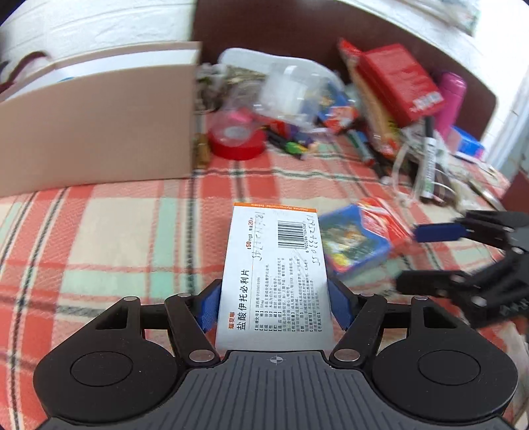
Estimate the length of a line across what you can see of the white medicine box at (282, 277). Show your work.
Real size ≈ 6.2 cm
Edges: (222, 277), (327, 277)
Size in the image = 327 − 222 = 105 px
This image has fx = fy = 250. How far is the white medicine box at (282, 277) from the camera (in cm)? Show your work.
Distance from the camera = focal length × real size / size in the image = 250 × 6.2 / 105 = 14.8 cm
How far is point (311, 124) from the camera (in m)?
0.33
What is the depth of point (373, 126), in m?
0.31
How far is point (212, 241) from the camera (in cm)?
20.0
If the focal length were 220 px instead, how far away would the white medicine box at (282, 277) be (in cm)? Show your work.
Distance from the camera = focal length × real size / size in the image = 220 × 6.2 / 105 = 13.0 cm
